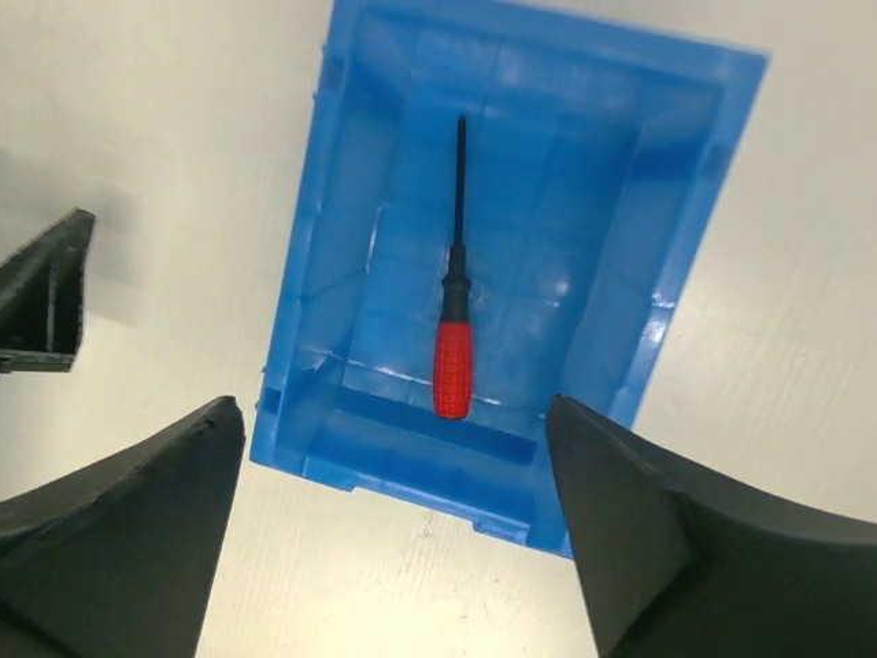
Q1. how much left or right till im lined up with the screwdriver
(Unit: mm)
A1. Right: 31 mm

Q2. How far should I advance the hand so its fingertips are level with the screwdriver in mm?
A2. About 130 mm

